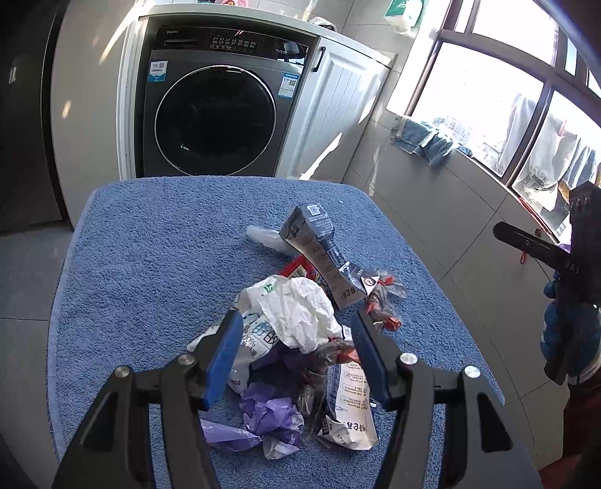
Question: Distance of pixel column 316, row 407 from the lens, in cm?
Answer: Looks like 16.2 cm.

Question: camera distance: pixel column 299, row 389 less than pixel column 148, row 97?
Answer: yes

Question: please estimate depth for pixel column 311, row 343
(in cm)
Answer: It's roughly 16.1 cm from the lens.

